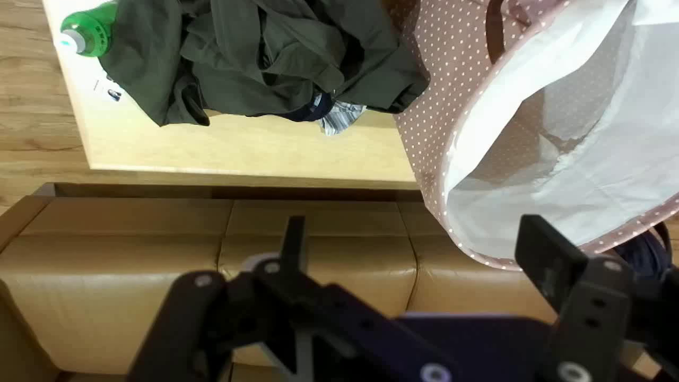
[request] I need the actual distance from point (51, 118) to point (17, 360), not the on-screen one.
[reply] 29.1 in
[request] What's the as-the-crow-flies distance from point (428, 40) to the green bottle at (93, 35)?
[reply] 20.7 in
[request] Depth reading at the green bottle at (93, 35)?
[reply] 23.2 in
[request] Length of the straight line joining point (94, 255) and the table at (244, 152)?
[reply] 21.9 in
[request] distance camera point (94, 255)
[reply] 42.0 in
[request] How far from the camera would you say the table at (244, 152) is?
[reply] 35.1 in
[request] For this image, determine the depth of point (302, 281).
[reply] 4.3 in
